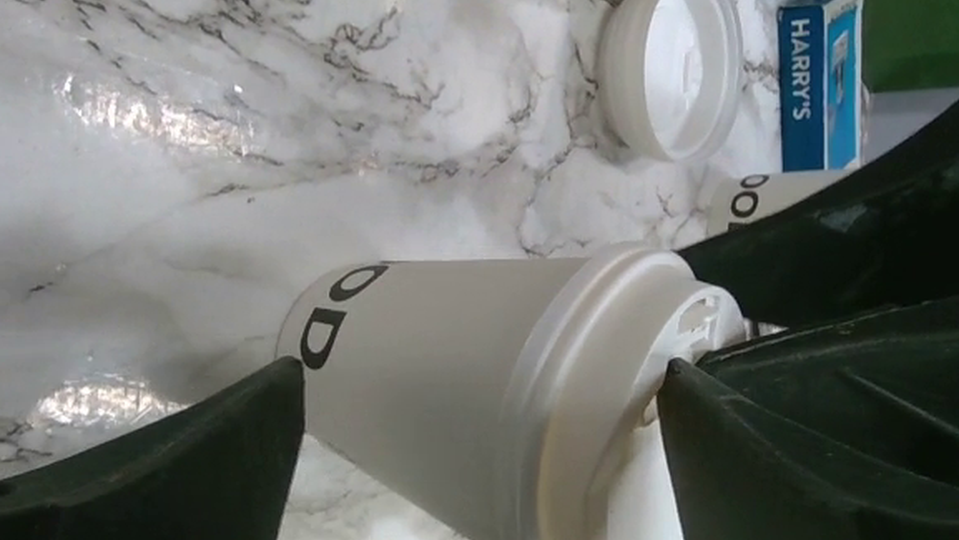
(1) Would you say the white lid at x=672, y=50 is less than 0.1 meters from the gripper's fingertips?
1: No
2: Yes
Solution: 1: No
